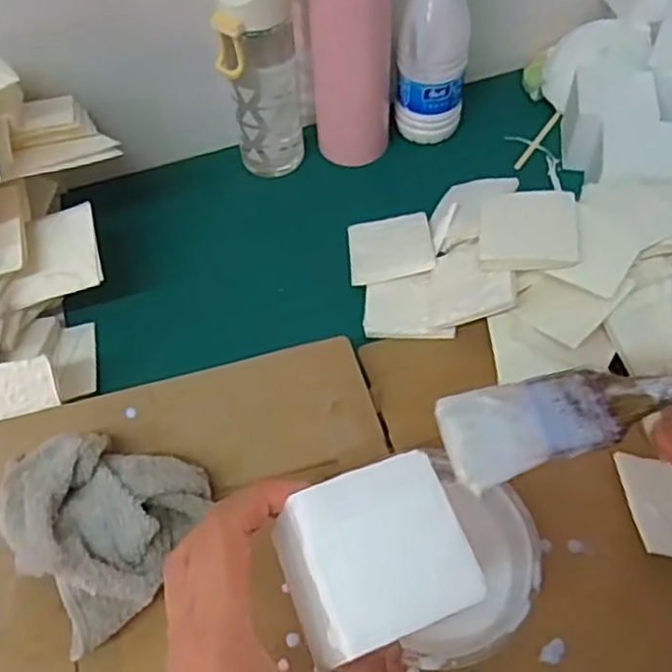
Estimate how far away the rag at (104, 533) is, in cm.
42.0
